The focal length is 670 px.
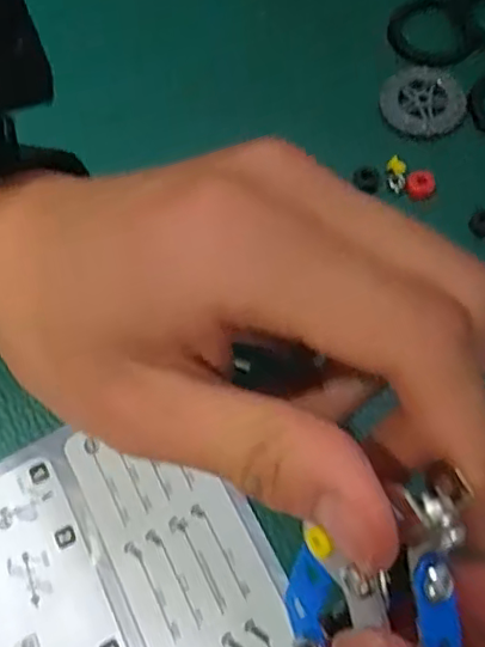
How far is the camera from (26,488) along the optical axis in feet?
0.726

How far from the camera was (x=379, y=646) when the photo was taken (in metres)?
0.121

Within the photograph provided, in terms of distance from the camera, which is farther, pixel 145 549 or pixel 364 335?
pixel 145 549

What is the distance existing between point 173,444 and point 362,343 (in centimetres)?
4.4

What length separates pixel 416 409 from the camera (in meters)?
0.123

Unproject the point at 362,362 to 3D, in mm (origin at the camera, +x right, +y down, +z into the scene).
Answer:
(22, 7, 123)

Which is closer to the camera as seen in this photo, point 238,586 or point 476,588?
point 476,588

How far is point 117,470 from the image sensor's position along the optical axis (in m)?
0.222

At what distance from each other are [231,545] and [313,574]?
70 millimetres

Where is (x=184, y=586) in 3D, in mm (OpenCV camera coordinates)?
(-18, 80, 209)

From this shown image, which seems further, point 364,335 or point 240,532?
point 240,532

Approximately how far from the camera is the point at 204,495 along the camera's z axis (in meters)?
0.217

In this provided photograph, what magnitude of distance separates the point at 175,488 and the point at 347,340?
116mm

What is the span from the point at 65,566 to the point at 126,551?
0.064 ft

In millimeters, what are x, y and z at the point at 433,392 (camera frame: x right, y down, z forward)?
(35, 13, 122)

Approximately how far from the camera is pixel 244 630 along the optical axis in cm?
20.2

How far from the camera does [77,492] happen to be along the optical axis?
0.221 meters

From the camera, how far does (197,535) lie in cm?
21.4

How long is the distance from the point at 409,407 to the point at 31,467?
0.144m

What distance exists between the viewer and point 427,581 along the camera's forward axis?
0.126 metres
